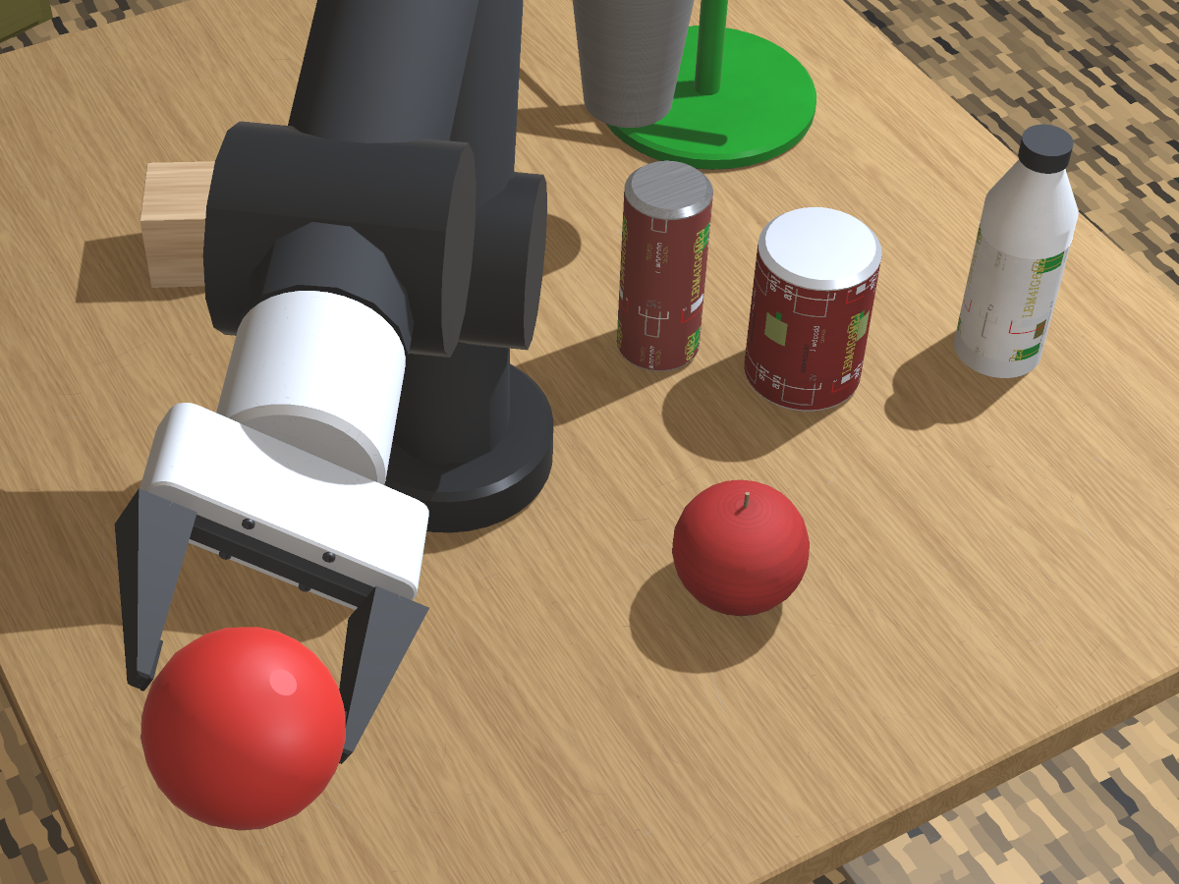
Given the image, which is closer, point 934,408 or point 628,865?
point 628,865

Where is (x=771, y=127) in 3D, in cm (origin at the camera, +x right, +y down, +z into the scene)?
(13.0, -22.4, 143.1)

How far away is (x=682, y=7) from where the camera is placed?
1219mm

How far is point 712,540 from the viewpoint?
43.30 inches

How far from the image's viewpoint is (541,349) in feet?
4.23

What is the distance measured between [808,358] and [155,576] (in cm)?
57.7

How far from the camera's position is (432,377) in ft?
3.68

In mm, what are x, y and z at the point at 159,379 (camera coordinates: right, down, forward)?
(-270, -39, 1262)

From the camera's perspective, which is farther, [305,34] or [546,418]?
[305,34]

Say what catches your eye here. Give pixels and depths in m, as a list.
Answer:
- can [663,264]: 1.207 m

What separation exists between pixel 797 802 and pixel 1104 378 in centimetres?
39.0

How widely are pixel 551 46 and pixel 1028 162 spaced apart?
1.510 ft

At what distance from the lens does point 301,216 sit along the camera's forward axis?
85.5cm

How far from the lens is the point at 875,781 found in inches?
42.13

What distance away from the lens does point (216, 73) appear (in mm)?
1481

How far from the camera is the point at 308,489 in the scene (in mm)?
785

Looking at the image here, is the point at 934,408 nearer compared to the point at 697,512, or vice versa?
the point at 697,512

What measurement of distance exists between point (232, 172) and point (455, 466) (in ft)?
1.12
